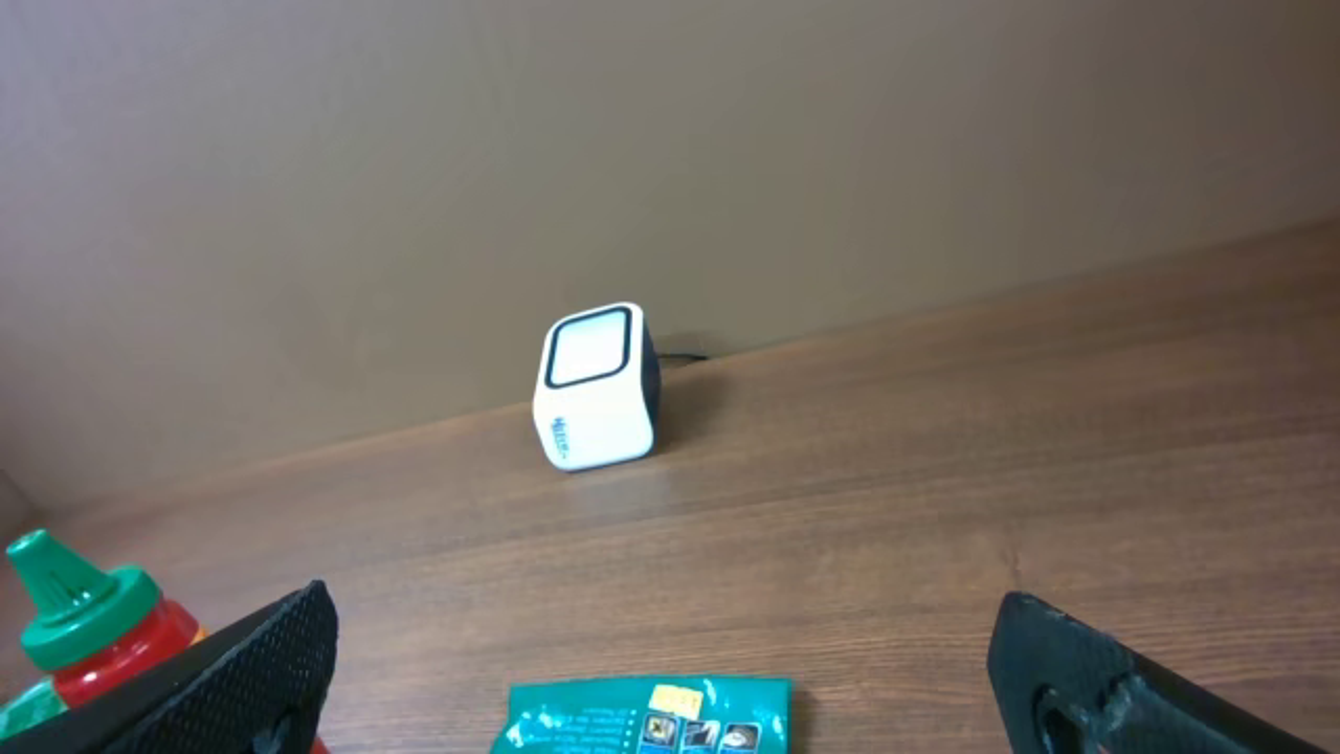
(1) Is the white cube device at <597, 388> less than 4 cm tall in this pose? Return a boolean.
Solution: false
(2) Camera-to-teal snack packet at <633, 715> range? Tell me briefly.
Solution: Depth: 28.4 cm.
